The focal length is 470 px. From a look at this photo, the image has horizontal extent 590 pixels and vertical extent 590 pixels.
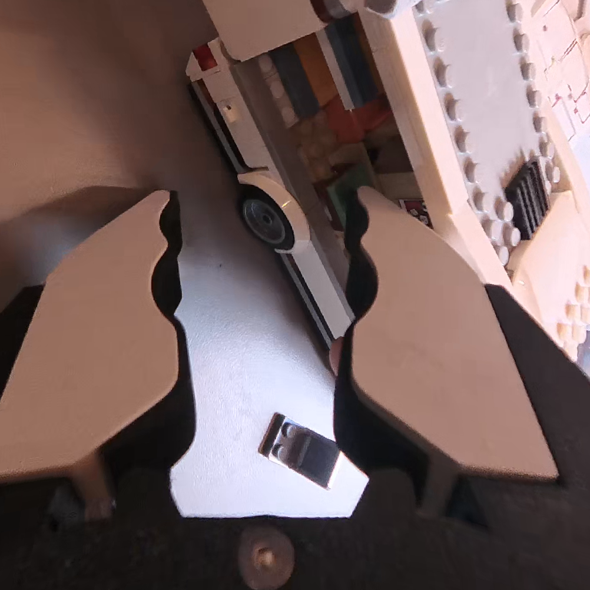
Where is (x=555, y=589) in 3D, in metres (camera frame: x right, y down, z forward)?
(0.026, 0.028, 0.054)

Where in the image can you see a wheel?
(266,219)

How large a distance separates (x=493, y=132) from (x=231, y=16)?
0.233 ft

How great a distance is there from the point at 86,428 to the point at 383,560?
4.1cm

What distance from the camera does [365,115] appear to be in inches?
4.95

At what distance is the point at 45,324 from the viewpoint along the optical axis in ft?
0.269

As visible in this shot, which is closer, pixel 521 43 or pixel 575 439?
pixel 575 439

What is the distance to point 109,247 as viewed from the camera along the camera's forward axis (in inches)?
3.93

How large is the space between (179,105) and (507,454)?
0.125 metres

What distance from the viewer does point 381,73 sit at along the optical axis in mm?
94

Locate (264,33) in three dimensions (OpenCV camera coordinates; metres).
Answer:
(-0.008, -0.063, 0.104)

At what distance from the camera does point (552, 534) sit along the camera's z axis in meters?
0.062

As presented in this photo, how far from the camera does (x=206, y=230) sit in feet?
0.502

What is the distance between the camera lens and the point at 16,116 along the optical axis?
110mm

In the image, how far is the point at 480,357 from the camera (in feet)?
0.268
